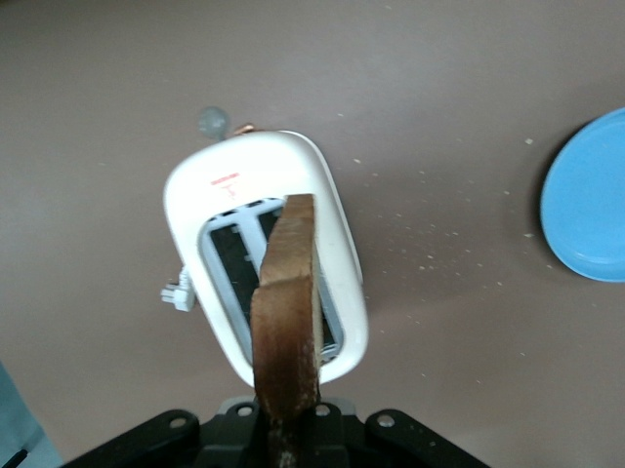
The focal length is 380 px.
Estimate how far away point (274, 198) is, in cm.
29.4
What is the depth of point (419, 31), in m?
0.405
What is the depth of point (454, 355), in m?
0.498
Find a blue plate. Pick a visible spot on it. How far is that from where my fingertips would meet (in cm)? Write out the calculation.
Where the fingertips would meet: at (291, 380), depth ≈ 16.4 cm
Blue plate: at (582, 204), depth ≈ 43.6 cm
Forward = object depth - fingertip depth = 43.6 - 16.4 = 27.2 cm
Right of the fingertips ≈ 32.0 cm
Down from the fingertips ≈ -10.1 cm
Total distance = sqrt(forward^2 + right^2 + down^2) = sqrt(27.2^2 + 32.0^2 + (-10.1)^2) = 43.2 cm
